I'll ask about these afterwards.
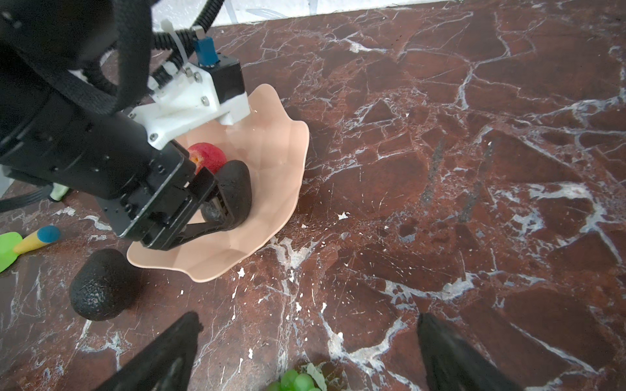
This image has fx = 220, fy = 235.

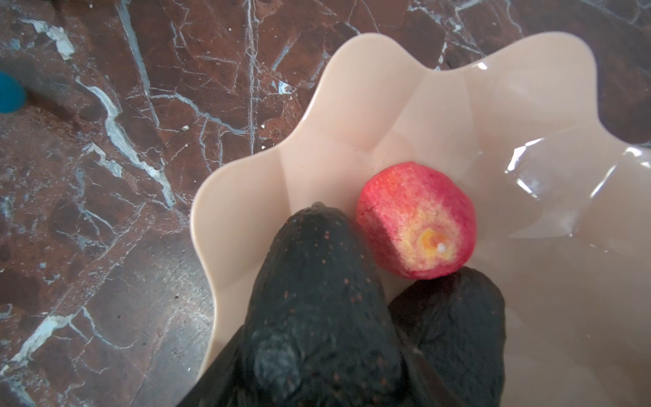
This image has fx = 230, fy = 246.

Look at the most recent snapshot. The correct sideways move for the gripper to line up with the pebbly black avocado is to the right.
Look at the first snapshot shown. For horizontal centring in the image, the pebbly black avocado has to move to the right.
